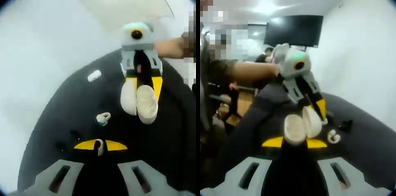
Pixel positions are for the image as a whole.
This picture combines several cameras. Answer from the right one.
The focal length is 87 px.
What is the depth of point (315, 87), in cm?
21.3
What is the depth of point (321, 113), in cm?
19.0
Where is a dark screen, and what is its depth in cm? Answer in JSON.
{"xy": [292, 30], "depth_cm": 63.9}
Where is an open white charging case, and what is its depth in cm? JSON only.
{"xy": [301, 122], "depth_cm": 12.6}
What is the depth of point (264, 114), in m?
0.191
